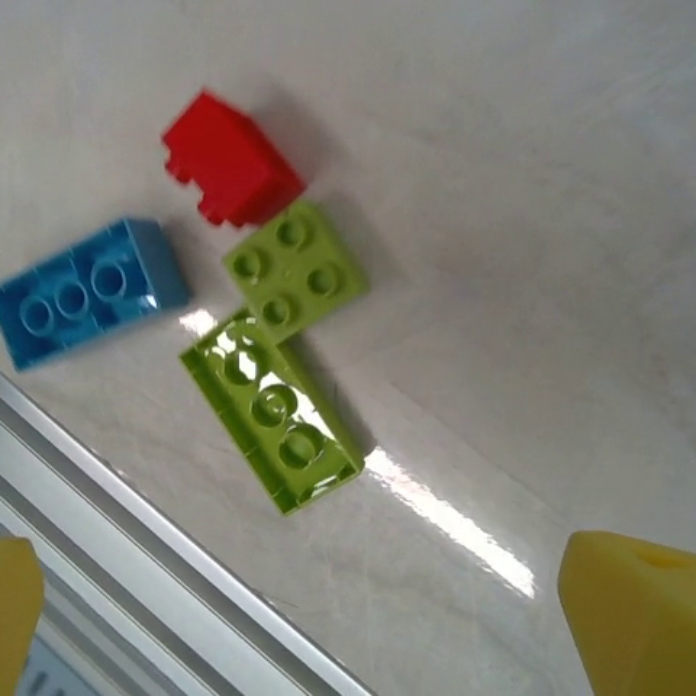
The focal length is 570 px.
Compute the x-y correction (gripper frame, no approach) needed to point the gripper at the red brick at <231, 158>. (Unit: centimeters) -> Aligning the claw with the red brick at <231, 158> in gripper coordinates takes 1.8 centimeters left and 5.1 centimeters up.
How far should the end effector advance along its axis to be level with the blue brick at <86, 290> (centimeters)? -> Looks like 10.7 centimeters.
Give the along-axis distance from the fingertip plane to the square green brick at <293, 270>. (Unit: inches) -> Around 3.6 inches to go.
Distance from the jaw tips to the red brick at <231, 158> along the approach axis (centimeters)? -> Approximately 9.4 centimeters.
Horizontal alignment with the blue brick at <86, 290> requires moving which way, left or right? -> Left, judging by the image.
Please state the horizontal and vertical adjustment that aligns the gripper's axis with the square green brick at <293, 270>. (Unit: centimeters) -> Shift 0.1 centimeters left and 2.0 centimeters up.
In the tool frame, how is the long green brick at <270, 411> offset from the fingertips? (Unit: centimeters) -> Move the gripper 0.8 centimeters left, 2.7 centimeters down and 9.0 centimeters forward.
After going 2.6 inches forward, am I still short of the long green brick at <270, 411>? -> Yes
